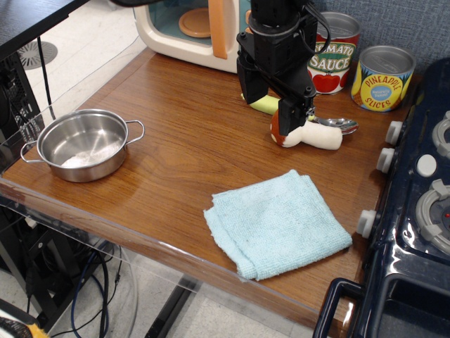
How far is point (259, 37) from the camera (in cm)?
34.4
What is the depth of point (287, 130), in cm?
38.6
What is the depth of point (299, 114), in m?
0.368
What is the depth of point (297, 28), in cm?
33.5
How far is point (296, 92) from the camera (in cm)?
34.8
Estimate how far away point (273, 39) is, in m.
0.330
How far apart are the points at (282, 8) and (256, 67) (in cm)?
8.7
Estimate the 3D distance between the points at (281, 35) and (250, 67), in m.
0.077
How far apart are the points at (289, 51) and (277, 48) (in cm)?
1.6
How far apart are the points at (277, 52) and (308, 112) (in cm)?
5.6
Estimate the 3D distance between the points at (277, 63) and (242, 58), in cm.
5.5
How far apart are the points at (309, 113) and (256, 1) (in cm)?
10.1
